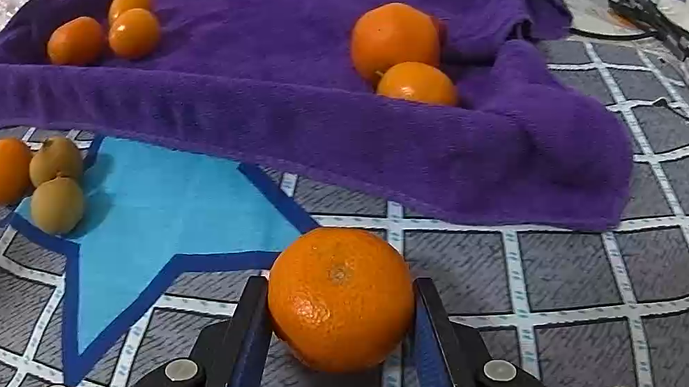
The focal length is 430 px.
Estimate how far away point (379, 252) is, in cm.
10.5
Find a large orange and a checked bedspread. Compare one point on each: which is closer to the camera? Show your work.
Large orange: at (341, 298), depth ≈ 9.5 cm
Checked bedspread: at (577, 319), depth ≈ 12.2 cm
Compare the depths: 9.5 < 12.2
Answer: large orange
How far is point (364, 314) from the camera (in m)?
0.09
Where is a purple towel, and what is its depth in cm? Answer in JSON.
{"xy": [277, 68], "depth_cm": 22.3}
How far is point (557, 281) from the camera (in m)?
0.13
